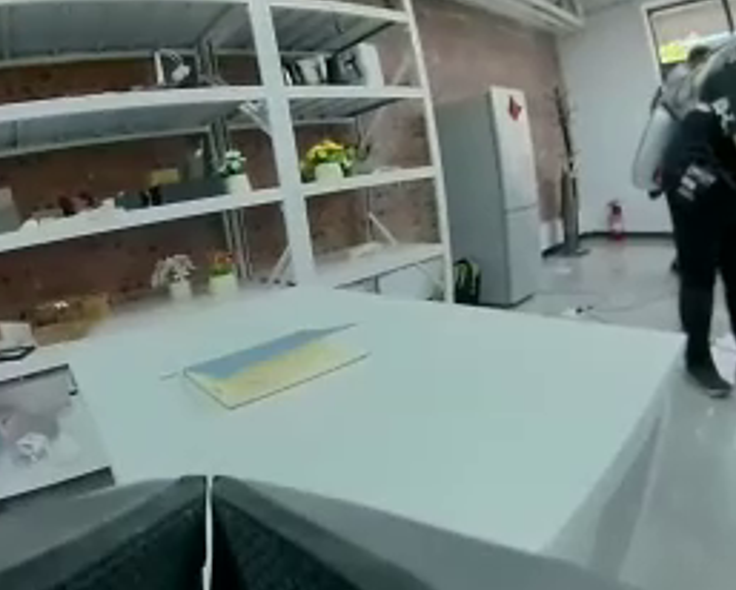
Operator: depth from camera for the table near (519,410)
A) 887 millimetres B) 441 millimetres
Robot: B
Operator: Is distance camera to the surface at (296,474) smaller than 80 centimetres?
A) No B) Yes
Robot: B
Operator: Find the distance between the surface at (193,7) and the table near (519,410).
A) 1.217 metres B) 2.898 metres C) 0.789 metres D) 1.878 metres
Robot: D
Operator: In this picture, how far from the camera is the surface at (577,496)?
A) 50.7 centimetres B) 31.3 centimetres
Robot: B
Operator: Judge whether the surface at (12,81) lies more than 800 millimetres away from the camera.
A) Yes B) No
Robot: A
